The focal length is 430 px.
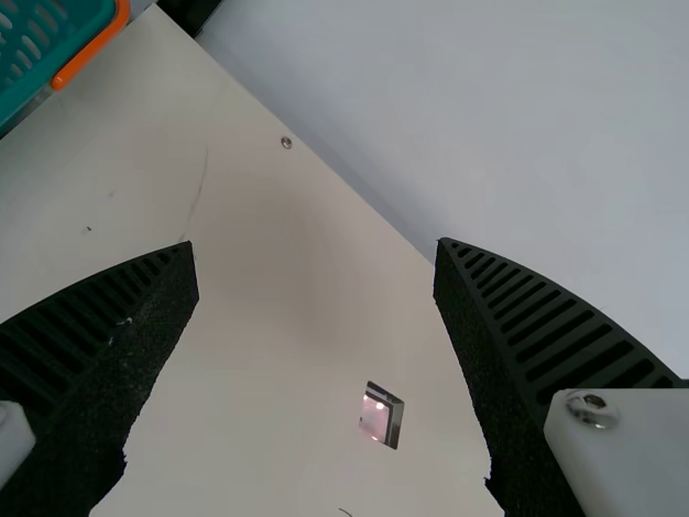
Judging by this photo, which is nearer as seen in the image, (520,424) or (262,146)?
(520,424)

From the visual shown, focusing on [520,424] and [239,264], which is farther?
[239,264]

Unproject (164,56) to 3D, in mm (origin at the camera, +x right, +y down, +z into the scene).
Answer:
(-158, -177, 370)

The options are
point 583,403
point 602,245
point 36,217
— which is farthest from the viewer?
point 602,245

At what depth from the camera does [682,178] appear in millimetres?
464

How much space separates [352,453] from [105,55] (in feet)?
1.32

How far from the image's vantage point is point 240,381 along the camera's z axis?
34.4 cm

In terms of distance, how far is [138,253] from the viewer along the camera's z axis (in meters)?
0.31

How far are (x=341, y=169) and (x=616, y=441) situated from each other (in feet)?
1.63

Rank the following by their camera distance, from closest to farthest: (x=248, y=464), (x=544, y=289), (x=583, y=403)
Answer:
(x=583, y=403), (x=544, y=289), (x=248, y=464)

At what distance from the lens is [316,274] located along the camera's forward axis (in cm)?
43.2

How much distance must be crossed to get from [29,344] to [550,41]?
44.6 centimetres

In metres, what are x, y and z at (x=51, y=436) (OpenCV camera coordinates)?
(-0.047, 0.029, 0.069)

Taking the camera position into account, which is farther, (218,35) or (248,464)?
(218,35)

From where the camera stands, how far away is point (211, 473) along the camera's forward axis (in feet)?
1.02

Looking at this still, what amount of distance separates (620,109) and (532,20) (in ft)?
0.44

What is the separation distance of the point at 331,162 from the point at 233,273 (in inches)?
8.86

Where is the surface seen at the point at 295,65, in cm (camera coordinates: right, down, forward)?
(-5.1, -20.0, 43.9)

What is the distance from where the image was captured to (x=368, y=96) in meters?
0.45

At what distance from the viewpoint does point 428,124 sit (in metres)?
0.47

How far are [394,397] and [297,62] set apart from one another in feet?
1.21

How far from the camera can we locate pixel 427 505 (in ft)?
1.50

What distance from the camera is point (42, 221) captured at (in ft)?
0.90
